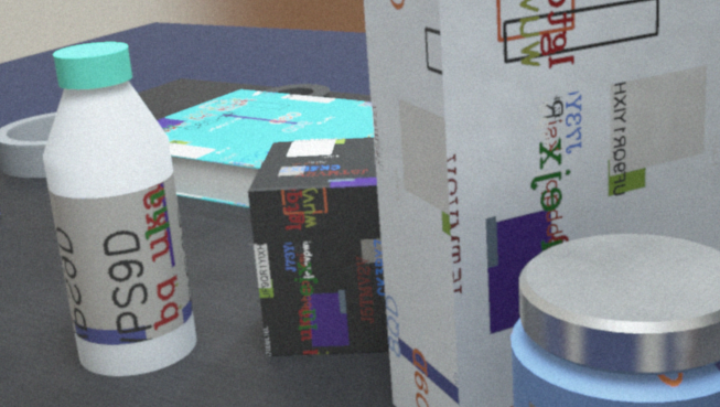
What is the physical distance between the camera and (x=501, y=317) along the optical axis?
14.05 inches

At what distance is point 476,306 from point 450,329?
0.012m

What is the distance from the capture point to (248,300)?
1.706ft

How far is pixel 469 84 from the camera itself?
32.6 centimetres

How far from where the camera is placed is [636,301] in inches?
10.74

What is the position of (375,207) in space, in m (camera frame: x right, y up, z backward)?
(0.006, -0.002, -0.435)

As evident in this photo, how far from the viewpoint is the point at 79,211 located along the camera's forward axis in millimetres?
432

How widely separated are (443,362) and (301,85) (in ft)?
1.739

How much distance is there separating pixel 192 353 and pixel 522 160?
199 millimetres

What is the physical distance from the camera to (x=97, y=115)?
427mm

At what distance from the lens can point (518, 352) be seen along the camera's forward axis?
292 mm

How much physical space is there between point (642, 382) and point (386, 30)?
0.147 meters

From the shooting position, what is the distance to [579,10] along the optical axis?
336mm

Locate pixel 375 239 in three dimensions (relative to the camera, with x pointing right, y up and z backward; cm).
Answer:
(0.6, -1.5, -44.0)

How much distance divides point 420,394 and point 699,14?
16.8cm

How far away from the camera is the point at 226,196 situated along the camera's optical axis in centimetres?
65.9

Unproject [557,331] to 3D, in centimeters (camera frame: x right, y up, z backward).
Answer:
(5.2, -3.3, -27.3)

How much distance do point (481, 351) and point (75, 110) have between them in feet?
0.635
